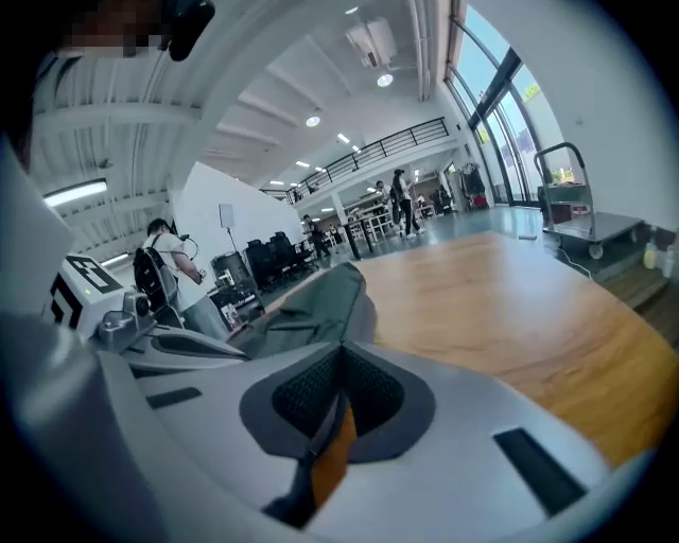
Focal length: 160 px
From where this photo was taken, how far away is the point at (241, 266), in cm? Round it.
297 centimeters
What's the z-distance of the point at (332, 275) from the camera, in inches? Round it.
13 inches
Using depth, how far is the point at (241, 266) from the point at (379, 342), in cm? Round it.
345 centimeters
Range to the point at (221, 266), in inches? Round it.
106 inches
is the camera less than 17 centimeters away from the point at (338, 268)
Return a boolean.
false
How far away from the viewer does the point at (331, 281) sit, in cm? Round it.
31 centimeters
